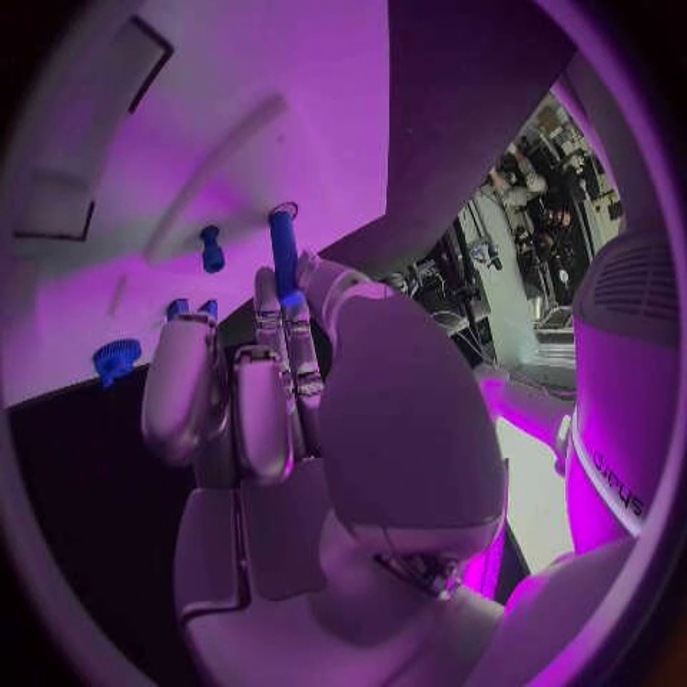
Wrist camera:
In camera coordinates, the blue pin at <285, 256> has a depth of 0.119 m.
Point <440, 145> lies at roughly 0.119 m from the camera.
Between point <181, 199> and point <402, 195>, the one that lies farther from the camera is point <402, 195>.
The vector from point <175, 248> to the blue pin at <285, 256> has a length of 0.073 m.
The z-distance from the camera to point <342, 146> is 0.095 m.
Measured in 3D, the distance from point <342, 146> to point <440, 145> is 0.095 m.
